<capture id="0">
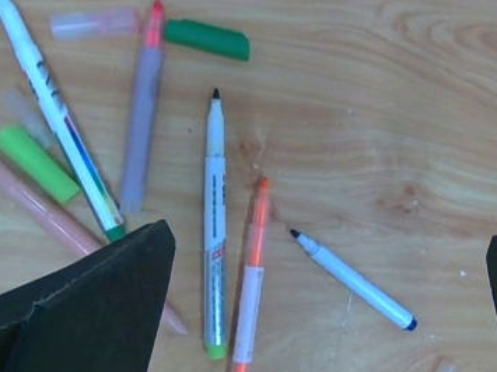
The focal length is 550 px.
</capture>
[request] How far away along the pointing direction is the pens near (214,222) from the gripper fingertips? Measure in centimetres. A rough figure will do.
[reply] 7 centimeters.
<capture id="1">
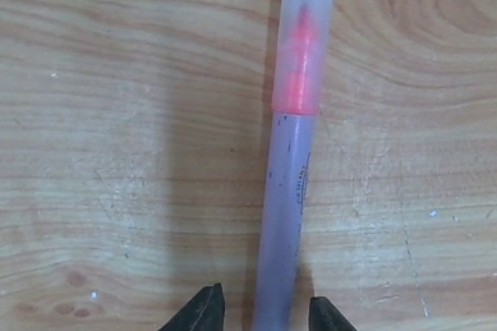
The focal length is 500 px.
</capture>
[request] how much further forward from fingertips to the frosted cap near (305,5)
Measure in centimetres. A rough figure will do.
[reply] 4 centimeters.
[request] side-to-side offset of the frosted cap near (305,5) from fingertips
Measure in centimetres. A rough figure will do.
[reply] Right by 1 centimeter.
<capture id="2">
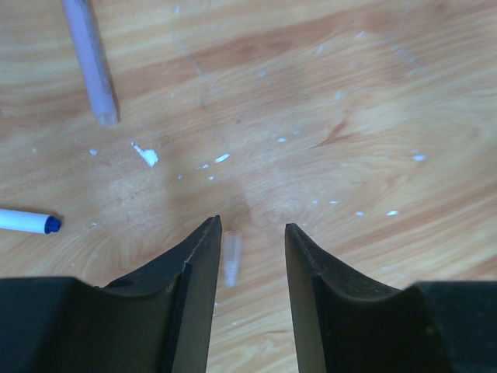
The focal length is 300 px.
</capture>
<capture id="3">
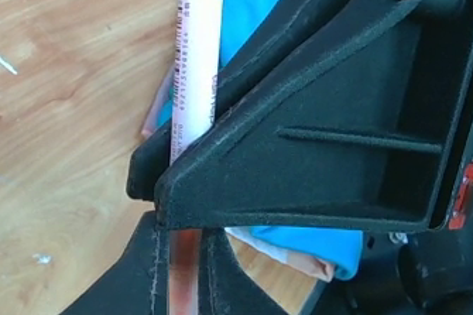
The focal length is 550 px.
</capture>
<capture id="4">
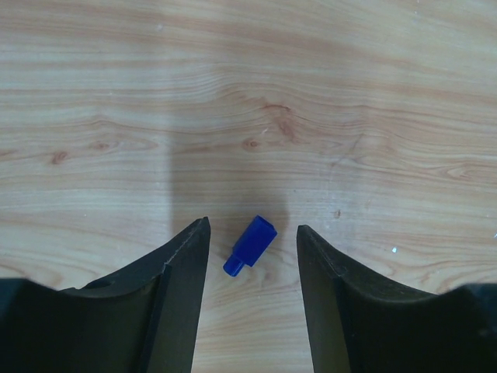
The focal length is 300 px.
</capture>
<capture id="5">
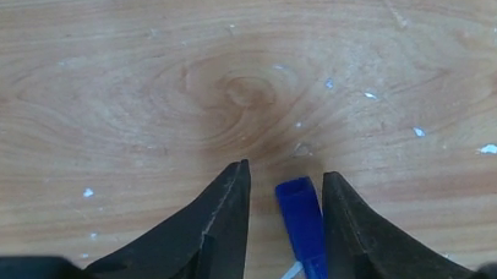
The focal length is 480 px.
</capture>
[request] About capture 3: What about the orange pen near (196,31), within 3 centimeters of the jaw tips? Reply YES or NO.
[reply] NO.
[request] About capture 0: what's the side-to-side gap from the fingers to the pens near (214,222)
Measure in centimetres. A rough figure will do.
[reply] Left by 6 centimeters.
